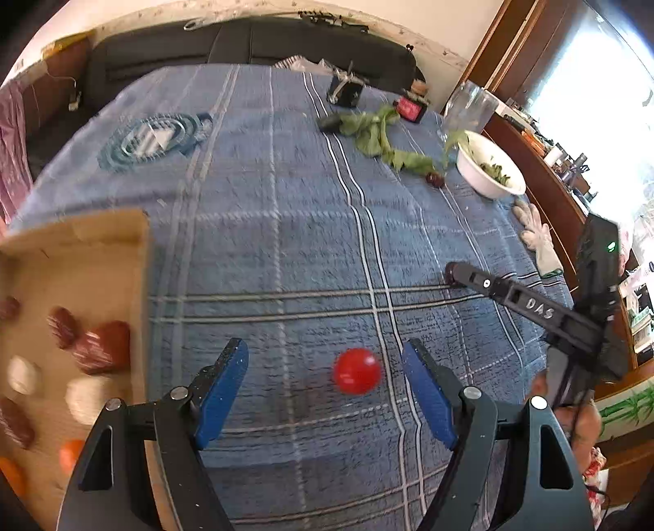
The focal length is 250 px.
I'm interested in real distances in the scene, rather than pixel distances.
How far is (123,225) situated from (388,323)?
0.686ft

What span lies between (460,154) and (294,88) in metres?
0.310

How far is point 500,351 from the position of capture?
0.656 feet

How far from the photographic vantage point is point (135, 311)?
104mm

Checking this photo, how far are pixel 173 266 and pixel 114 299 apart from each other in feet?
0.172

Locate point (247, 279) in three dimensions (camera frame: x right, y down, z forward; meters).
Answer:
(-0.054, 0.003, 0.172)

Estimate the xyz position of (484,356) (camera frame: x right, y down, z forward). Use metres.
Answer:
(0.151, 0.077, 0.194)

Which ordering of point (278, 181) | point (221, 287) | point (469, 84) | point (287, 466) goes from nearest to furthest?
point (287, 466) < point (221, 287) < point (278, 181) < point (469, 84)

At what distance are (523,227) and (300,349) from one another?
43.6 cm

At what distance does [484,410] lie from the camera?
61 mm

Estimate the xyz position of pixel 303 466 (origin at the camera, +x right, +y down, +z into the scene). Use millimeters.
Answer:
(-13, 115, 119)

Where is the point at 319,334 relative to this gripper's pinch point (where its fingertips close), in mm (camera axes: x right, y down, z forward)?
(-4, 5, 36)

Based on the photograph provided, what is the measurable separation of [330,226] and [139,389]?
7.31 inches

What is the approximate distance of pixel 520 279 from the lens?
10.52 inches

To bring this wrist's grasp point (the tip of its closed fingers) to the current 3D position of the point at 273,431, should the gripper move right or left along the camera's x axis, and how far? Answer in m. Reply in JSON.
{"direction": "left", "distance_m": 0.030}

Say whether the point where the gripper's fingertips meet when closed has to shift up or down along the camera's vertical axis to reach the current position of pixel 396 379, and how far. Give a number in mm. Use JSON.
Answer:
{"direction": "down", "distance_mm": 40}

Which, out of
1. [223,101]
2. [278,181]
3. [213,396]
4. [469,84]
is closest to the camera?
[213,396]

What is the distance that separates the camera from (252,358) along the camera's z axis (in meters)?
0.146

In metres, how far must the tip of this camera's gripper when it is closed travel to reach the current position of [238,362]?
0.047

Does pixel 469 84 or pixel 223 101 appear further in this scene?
pixel 469 84

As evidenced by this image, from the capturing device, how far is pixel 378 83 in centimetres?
93.0

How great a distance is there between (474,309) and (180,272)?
25.9cm

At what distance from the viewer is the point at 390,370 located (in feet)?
0.544

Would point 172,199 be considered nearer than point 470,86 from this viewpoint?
Yes

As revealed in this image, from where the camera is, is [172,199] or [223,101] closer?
[172,199]

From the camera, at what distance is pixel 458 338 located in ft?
0.636

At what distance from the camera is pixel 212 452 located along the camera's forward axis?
0.109 m
